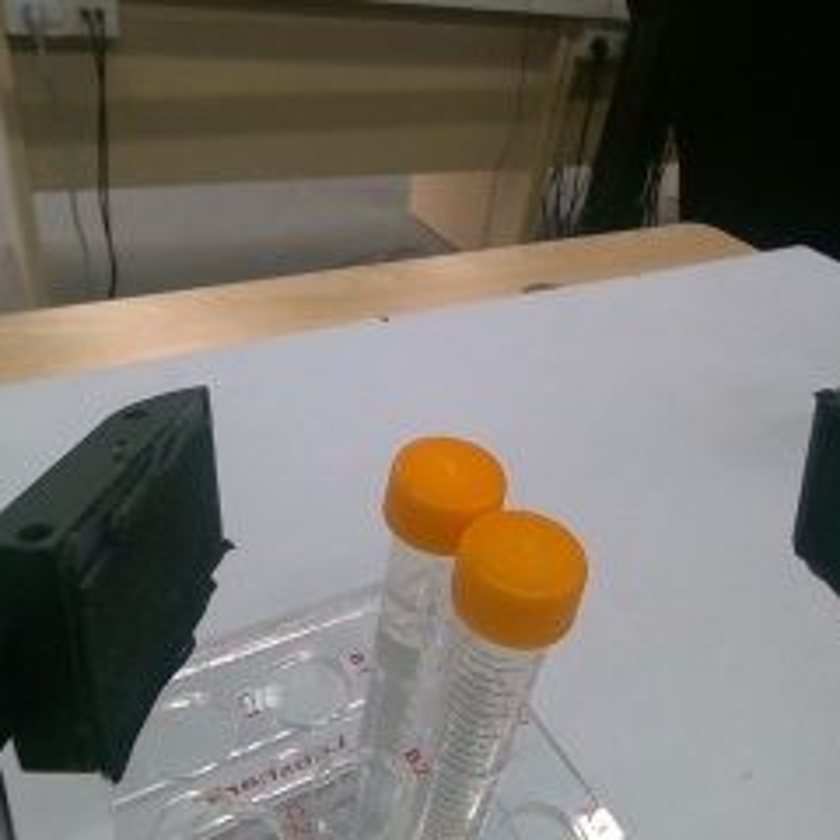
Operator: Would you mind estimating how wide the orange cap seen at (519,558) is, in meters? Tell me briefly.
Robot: A grasp on the orange cap seen at (519,558) requires a jaw opening of about 0.020m.
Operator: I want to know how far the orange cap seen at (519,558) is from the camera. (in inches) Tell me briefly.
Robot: Relative to the camera, the orange cap seen at (519,558) sits at a depth of 4.7in.
